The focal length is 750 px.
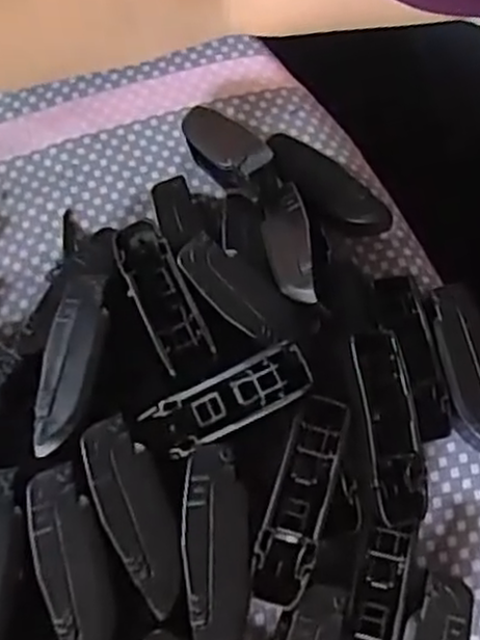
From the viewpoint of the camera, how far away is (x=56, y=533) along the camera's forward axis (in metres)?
0.230

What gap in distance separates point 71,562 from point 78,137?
158 mm

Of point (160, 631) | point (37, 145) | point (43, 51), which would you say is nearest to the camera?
point (160, 631)

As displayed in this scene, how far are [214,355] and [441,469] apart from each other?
0.082 m

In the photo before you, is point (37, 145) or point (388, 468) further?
point (37, 145)

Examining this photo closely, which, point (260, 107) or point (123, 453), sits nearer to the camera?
point (123, 453)

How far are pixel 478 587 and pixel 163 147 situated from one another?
0.192m

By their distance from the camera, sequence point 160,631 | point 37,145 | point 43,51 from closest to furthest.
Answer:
point 160,631 < point 43,51 < point 37,145

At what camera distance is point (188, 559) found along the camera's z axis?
220mm

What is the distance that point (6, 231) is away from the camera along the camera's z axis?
29.7cm

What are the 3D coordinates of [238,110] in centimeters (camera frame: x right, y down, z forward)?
(-0.1, -8.5, 30.0)

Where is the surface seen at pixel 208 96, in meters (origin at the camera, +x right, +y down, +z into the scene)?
(-0.013, -0.092, 0.303)

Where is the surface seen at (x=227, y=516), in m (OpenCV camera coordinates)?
(-0.002, 0.052, 0.223)

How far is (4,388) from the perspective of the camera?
0.802ft

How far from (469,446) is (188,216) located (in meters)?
0.127

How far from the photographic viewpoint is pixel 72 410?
239 mm

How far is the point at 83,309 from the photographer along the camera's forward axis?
249mm

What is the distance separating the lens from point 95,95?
0.310m

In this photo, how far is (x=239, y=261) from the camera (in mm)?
249

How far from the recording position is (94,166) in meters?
0.300

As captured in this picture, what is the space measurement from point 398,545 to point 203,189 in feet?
0.474

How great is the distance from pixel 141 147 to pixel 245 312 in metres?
0.097

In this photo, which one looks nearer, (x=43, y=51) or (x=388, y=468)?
(x=388, y=468)
